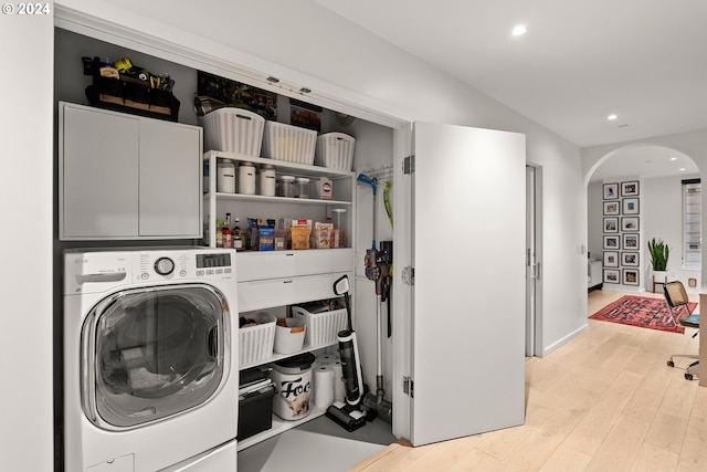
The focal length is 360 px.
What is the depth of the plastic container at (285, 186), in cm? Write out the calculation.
Opposite edges: (286, 175), (286, 197)
Physical size: about 15.5 cm
Apparent size = 197 - 175 = 22 px
Distance = focal length * physical size / apparent size = 360 * 15.5 / 22 = 253.6 cm
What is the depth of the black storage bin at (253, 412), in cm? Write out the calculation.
Opposite edges: (271, 384), (238, 441)
Physical size: about 42.1 cm
Apparent size = sqrt((271 - 238)^2 + (441 - 384)^2) = 66 px
Distance = focal length * physical size / apparent size = 360 * 42.1 / 66 = 229.6 cm
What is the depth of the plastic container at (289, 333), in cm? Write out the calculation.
Opposite edges: (289, 317), (289, 354)
Physical size: about 24.8 cm
Apparent size = 354 - 317 = 37 px
Distance = focal length * physical size / apparent size = 360 * 24.8 / 37 = 241.3 cm
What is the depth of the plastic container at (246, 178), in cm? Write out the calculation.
Opposite edges: (246, 162), (246, 194)
Physical size: about 20.1 cm
Apparent size = 194 - 162 = 32 px
Distance = focal length * physical size / apparent size = 360 * 20.1 / 32 = 226.1 cm
